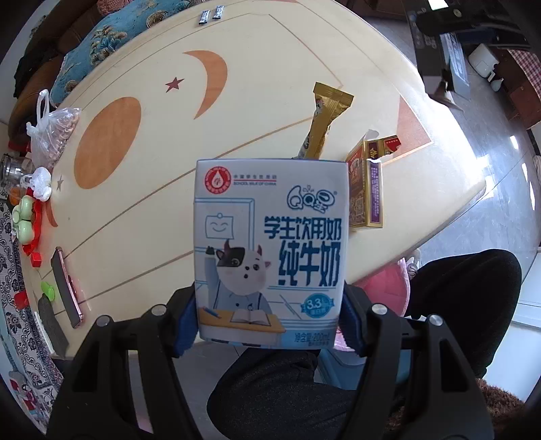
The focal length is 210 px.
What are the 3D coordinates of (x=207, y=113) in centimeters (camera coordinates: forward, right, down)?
(27.3, -9.5, -15.6)

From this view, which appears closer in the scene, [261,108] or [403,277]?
[261,108]

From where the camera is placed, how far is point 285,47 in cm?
28.3

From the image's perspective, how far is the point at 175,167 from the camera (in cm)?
26.5

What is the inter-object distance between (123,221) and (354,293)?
0.320 m

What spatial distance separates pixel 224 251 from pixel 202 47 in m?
0.437

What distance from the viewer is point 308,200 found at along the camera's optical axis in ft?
0.258

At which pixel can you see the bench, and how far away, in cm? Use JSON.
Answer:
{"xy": [142, 237], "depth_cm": 25.6}

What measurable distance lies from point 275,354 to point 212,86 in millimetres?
501

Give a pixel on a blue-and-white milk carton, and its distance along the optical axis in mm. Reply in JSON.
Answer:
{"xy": [270, 250], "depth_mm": 80}

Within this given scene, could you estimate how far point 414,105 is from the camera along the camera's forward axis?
0.252 meters

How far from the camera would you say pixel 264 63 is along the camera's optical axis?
0.919ft

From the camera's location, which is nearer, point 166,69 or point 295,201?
point 295,201

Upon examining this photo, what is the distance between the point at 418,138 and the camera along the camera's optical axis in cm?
24.5

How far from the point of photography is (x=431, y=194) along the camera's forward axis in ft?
0.766

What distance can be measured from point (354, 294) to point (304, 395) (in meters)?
0.308

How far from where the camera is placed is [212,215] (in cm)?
8.1

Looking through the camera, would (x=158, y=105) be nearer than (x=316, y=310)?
No

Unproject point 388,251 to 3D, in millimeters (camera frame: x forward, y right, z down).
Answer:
(230, 149, 43)
